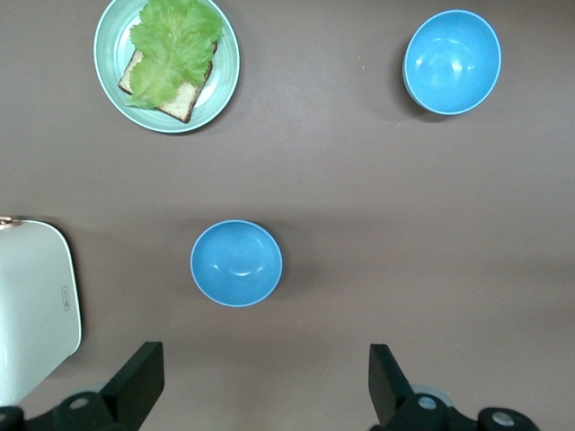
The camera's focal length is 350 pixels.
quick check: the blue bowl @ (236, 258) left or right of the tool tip left
